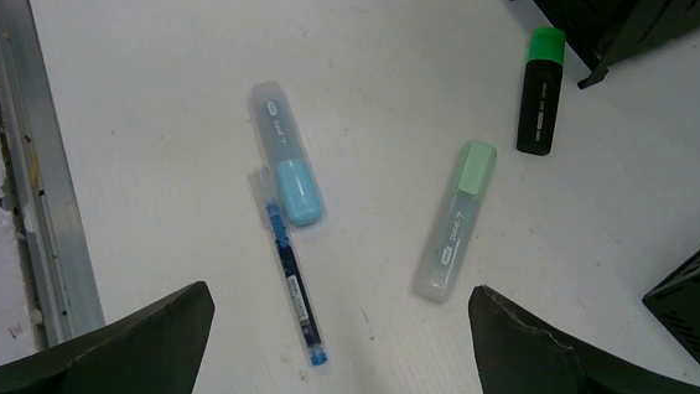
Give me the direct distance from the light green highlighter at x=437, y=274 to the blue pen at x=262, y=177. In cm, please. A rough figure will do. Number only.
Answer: 14
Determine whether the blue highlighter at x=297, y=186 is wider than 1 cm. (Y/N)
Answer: Y
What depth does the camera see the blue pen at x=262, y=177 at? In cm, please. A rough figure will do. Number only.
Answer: 35
